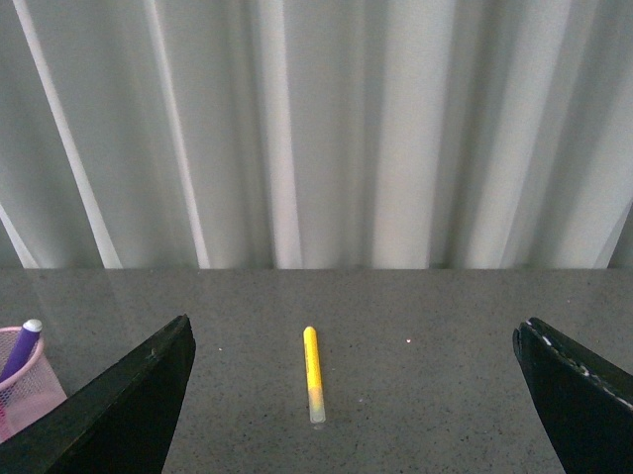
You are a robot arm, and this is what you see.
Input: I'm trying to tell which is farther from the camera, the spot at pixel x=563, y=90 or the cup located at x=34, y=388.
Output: The spot at pixel x=563, y=90.
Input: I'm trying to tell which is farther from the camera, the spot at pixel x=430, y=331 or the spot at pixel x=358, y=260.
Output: The spot at pixel x=358, y=260.
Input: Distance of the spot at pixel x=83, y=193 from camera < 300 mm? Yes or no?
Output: No.
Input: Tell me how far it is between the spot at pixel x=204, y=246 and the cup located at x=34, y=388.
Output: 315 mm.
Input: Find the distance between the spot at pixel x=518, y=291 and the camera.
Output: 589 mm.
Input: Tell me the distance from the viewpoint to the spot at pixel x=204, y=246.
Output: 637 mm.
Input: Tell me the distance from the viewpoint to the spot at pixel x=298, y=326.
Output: 529 mm.
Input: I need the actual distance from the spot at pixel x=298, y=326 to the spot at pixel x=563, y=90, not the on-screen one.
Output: 484 mm.
